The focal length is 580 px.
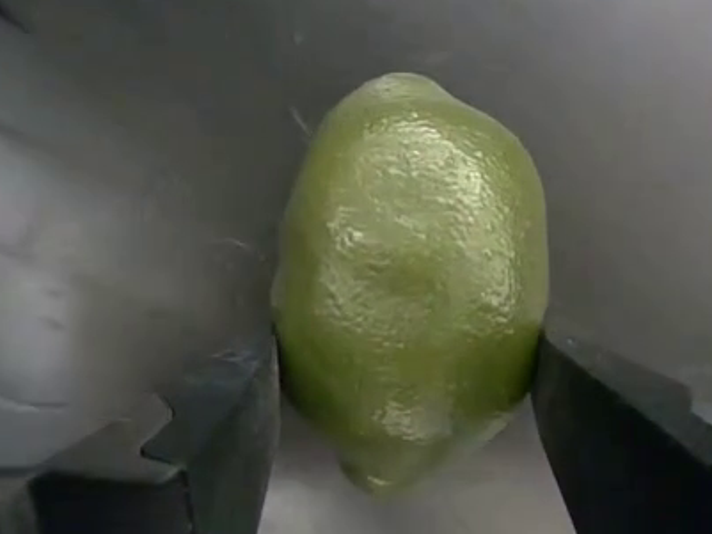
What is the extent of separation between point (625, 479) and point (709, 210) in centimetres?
12.9

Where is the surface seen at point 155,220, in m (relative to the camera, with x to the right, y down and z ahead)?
(-0.053, -0.012, 0.155)

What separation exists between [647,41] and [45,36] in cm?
17.4

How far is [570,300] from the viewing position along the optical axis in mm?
163

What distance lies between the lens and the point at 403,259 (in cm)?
9.4

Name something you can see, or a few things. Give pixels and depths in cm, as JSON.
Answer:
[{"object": "green lime", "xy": [407, 275], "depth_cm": 9.4}]

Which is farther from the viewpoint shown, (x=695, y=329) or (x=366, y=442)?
(x=695, y=329)

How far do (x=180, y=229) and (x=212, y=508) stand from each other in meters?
0.100

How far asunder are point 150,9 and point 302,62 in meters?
0.044

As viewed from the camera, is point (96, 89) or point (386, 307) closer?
point (386, 307)

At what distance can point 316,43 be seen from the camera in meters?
0.163

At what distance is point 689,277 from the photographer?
169 mm

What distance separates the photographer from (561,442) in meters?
0.092

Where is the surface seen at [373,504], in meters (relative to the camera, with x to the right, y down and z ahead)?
(0.005, 0.063, 0.155)

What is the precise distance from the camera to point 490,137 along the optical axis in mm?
98

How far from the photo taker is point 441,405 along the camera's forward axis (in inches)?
3.75

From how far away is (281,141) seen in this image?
6.28 inches

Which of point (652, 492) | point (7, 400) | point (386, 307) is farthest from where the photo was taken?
point (7, 400)
